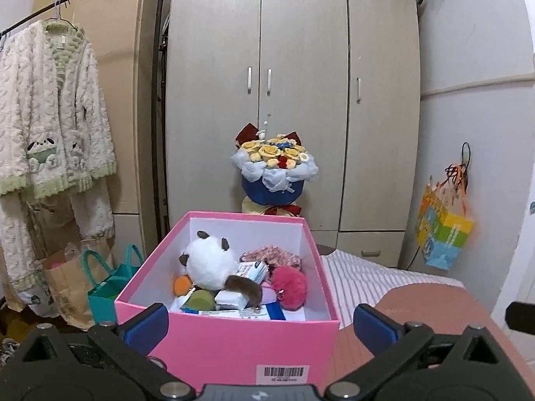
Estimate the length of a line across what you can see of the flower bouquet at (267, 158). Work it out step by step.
Real size ≈ 28.2 cm
Edge pixels: (246, 127), (296, 199)
Apparent size = √((296 - 246)² + (199 - 127)²) = 88 px
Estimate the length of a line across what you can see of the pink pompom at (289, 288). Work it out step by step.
Real size ≈ 6.4 cm
Edge pixels: (289, 265), (289, 310)
Apparent size = 310 - 265 = 45 px
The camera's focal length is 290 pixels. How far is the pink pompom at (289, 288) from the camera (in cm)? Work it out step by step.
Distance = focal length × real size / apparent size = 290 × 6.4 / 45 = 41.2 cm
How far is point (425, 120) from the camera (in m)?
1.035
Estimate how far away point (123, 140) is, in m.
1.079
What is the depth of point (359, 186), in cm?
111.0
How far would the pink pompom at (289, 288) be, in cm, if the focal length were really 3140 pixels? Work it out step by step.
Distance = focal length × real size / apparent size = 3140 × 6.4 / 45 = 446.6 cm
